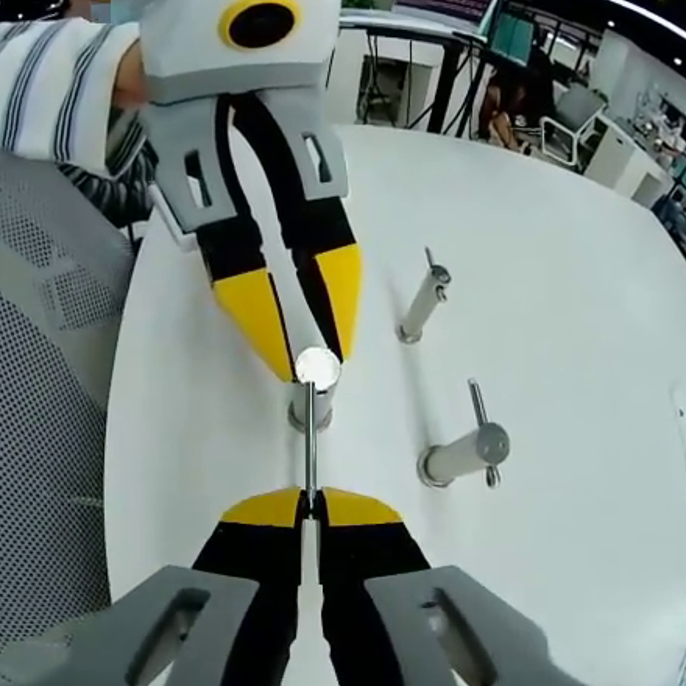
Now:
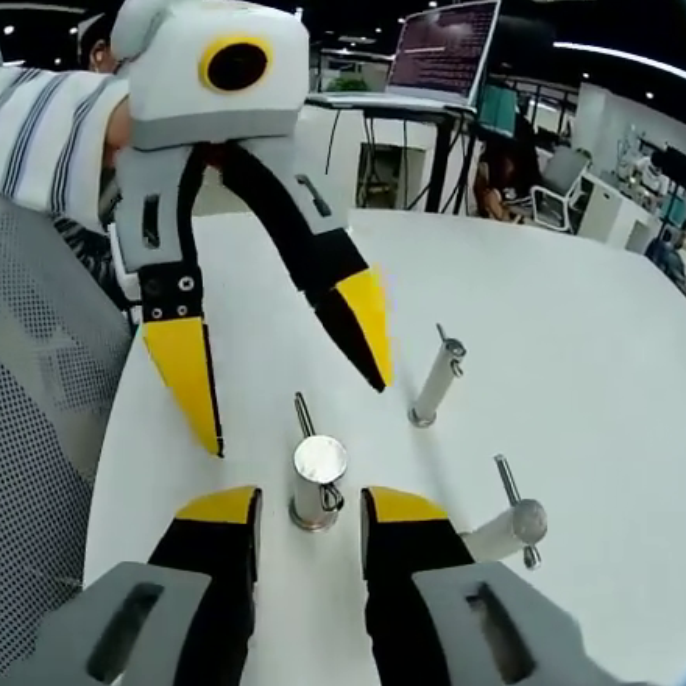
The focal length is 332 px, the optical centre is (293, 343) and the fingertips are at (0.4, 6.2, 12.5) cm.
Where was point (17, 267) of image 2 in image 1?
[16, 206]
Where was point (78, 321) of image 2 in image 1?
[78, 246]
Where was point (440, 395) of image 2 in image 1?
[425, 316]
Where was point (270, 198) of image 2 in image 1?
[274, 151]
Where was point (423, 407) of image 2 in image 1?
[410, 325]
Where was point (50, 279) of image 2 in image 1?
[48, 211]
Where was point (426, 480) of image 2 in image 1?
[407, 395]
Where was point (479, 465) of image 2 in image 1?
[456, 384]
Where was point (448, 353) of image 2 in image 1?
[433, 279]
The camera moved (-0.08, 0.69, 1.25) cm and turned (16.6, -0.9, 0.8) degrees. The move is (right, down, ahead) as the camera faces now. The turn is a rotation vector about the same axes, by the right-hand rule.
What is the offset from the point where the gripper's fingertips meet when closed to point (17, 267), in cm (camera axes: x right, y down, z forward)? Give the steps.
In image 1: (16, 206)
Lens distortion: too large to triangulate
Estimated depth ~ 16.6 cm
Right of the camera ~ -19.2 cm
Down from the camera ~ -5.3 cm
From the fingertips = (right, down, depth) - fingertips = (-19.2, -5.3, 16.6) - (0.4, 6.2, 12.5) = (-19.6, -11.5, 4.1) cm
Between the fingers? no
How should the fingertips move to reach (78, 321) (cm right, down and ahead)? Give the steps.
In image 1: (78, 246)
Lens distortion: too large to triangulate
Estimated depth ~ 21.5 cm
Right of the camera ~ -16.5 cm
Down from the camera ~ -1.7 cm
From the fingertips = (right, down, depth) - fingertips = (-16.5, -1.7, 21.5) - (0.4, 6.2, 12.5) = (-16.9, -7.9, 9.0) cm
Between the fingers? no
